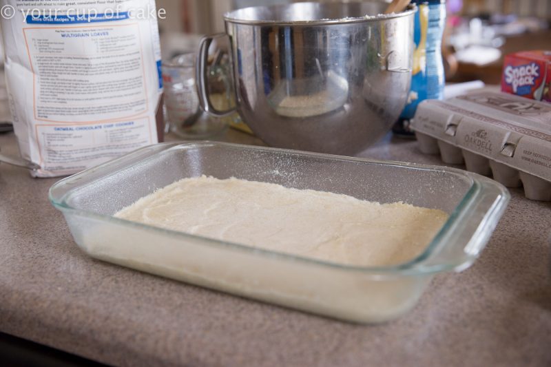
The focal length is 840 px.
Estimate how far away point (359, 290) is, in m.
0.628
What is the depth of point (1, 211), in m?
0.885
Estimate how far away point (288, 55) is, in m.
0.863
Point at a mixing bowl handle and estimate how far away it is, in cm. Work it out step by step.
Pixel: (205, 76)
Edge pixels: (204, 36), (211, 115)
Apparent size = sqrt((211 - 204)^2 + (115 - 36)^2) = 79 px
Real size ≈ 9.0 cm
Distance from the camera = focal length * real size / apparent size = 840 * 9.0 / 79 = 95.7 cm
